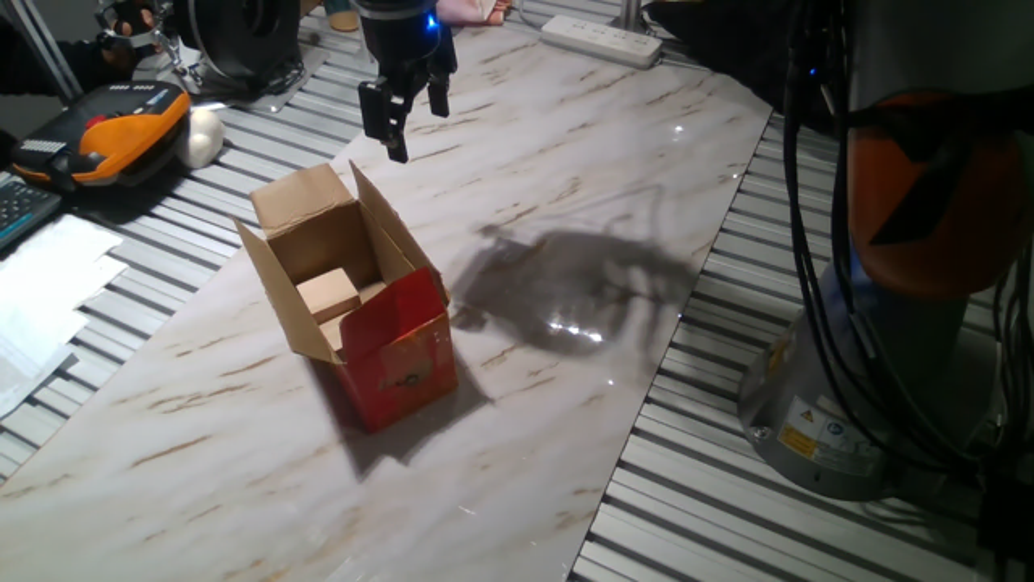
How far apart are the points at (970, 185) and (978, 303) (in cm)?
8.6
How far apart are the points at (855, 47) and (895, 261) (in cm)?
14.6
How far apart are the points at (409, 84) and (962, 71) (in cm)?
49.2
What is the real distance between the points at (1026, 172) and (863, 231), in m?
0.099
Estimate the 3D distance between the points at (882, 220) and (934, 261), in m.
0.041
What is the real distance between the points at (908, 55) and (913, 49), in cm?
0.5
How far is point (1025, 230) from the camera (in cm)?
47.6
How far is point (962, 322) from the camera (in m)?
0.516
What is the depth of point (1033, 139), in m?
0.457
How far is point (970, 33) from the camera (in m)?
0.441
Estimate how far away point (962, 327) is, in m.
0.521
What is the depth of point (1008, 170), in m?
0.460
